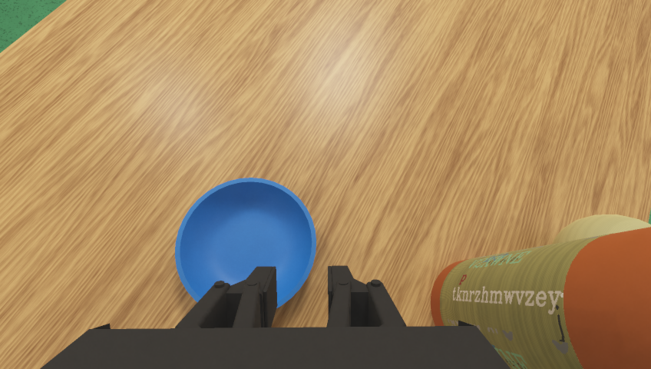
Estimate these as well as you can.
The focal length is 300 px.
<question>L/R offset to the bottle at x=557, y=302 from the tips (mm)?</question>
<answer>97 millimeters right</answer>
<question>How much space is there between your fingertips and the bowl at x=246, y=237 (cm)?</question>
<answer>6.6 centimeters</answer>
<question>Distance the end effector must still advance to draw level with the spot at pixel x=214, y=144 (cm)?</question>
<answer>8.4 centimeters</answer>
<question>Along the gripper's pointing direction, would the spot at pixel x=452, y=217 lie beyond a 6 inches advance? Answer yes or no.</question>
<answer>no</answer>
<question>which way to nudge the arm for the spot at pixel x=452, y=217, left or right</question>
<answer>right</answer>
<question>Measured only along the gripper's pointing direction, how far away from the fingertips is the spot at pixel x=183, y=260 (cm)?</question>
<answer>2.5 centimeters</answer>
